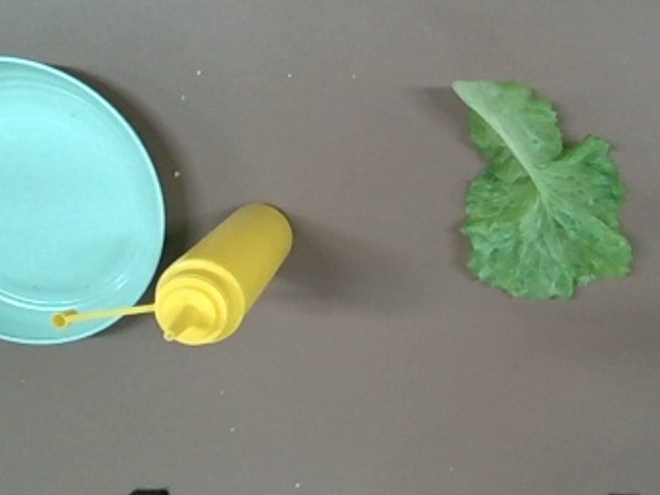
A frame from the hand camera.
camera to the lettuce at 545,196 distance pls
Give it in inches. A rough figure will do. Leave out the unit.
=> 19
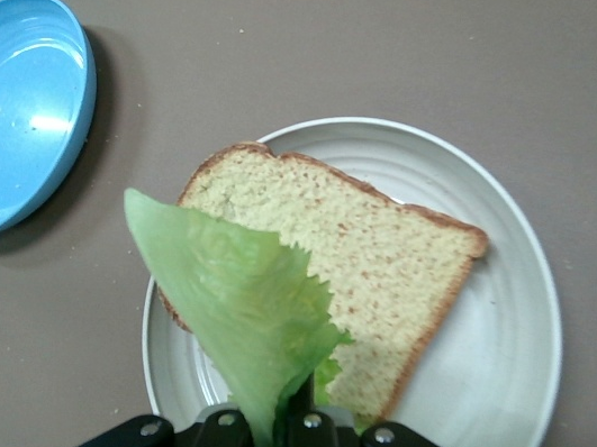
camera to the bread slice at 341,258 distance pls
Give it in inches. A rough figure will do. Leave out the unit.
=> 8
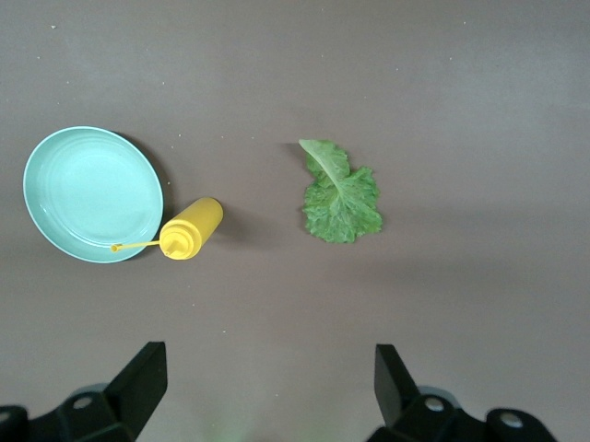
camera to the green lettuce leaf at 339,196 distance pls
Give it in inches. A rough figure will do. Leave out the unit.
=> 20
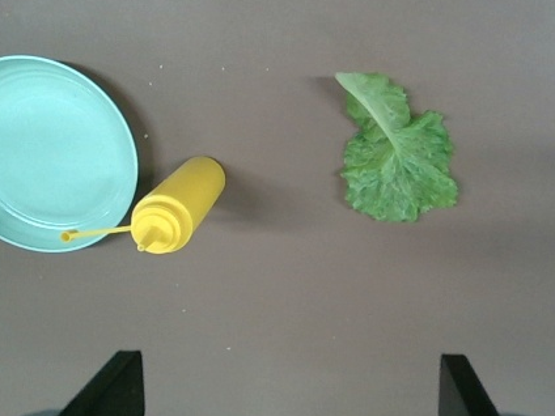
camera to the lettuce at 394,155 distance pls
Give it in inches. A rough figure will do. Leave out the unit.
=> 19
